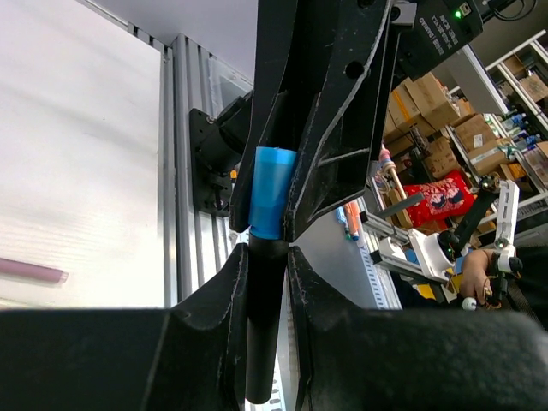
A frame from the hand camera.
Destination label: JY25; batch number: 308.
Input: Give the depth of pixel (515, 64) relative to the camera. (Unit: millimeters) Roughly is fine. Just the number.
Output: 3587
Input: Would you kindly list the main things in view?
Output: Black grippers, a blue and black cylindrical object, a purplish stick, a white board, metal rails, cardboard boxes, shelves, a red package, a white and black robot arm, and part of a person's hand.
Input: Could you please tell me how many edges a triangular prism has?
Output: Nine edges.
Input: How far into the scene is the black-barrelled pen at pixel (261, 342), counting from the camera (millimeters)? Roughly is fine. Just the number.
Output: 139
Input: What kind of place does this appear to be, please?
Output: A workshop or lab with storage shelves.
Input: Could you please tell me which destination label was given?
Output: JY25
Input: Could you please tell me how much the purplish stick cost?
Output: Sorry, the photo can't show its price.
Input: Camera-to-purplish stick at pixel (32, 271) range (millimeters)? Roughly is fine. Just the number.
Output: 289
